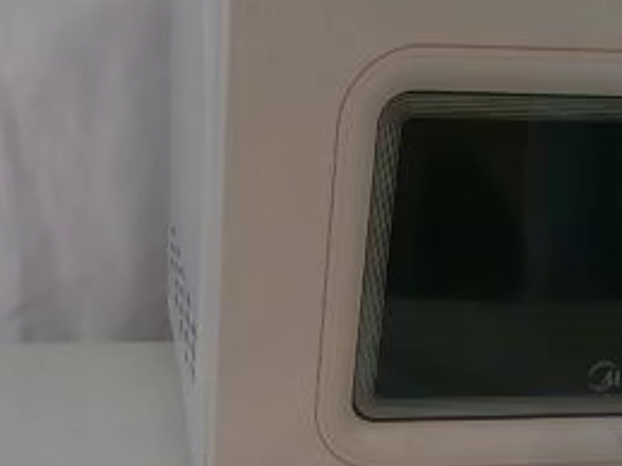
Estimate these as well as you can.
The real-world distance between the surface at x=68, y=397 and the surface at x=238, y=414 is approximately 8 inches.
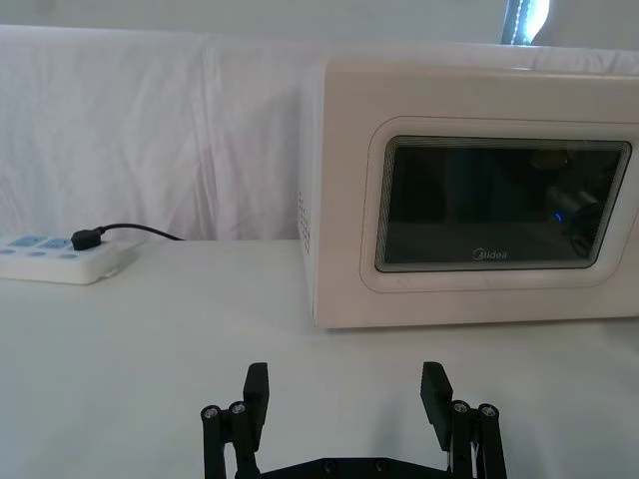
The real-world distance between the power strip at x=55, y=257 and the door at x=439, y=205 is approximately 17 inches.
